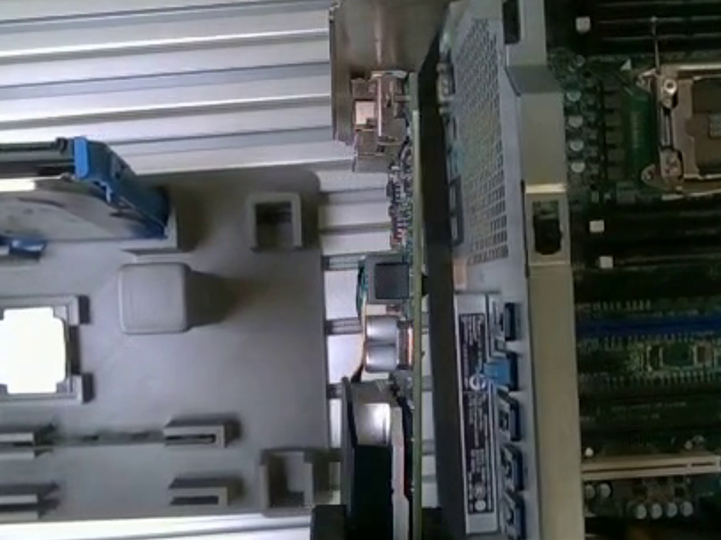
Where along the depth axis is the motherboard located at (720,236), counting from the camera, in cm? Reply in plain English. Relative to the camera, the motherboard located at (720,236) sits at a depth of 41.9 cm.
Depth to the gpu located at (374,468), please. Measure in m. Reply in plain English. The gpu located at (374,468) appears at a camera distance of 0.147 m.
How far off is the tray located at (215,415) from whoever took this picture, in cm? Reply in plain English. The camera is separated from the tray located at (215,415) by 41.6 cm.
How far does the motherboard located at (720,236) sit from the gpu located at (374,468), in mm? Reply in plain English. Taking depth into account, the gpu located at (374,468) and the motherboard located at (720,236) are 347 mm apart.
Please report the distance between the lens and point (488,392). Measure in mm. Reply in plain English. Point (488,392) is at a depth of 411 mm.
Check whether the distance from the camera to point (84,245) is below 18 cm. No
